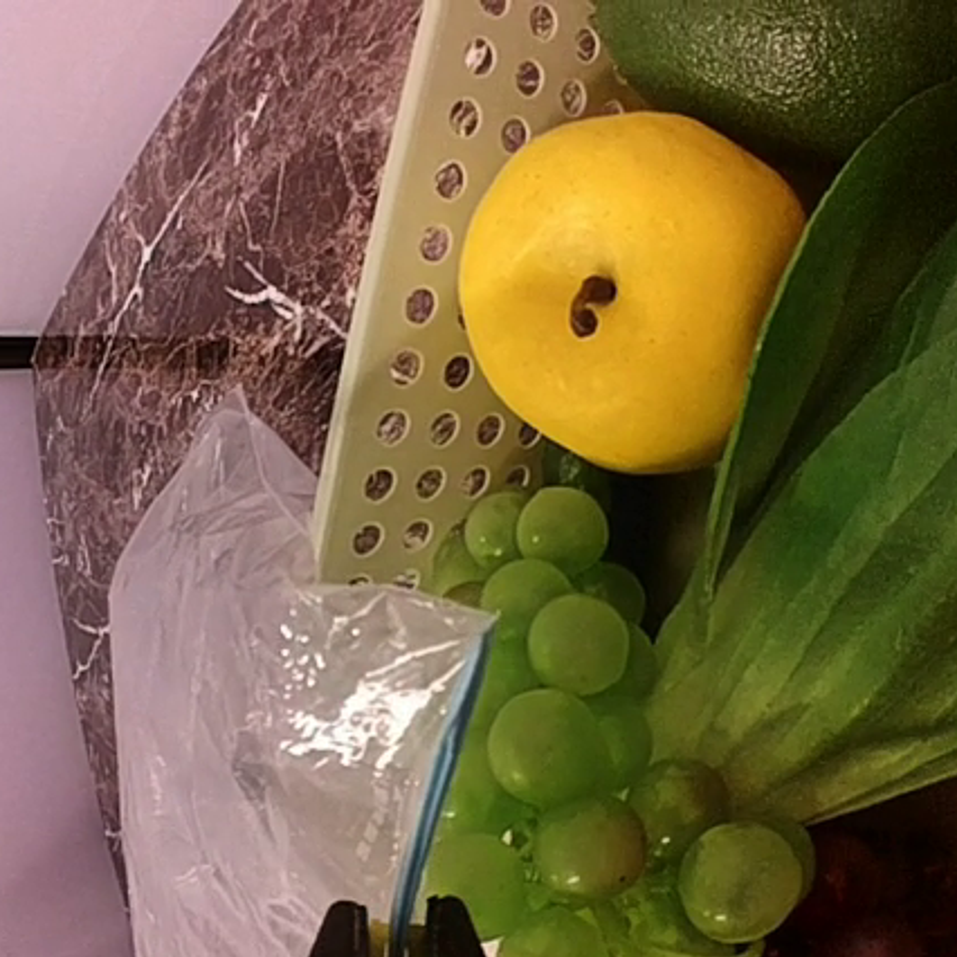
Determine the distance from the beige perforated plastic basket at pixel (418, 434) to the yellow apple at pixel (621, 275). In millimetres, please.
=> approximately 71 millimeters
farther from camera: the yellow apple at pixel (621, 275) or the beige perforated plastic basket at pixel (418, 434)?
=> the beige perforated plastic basket
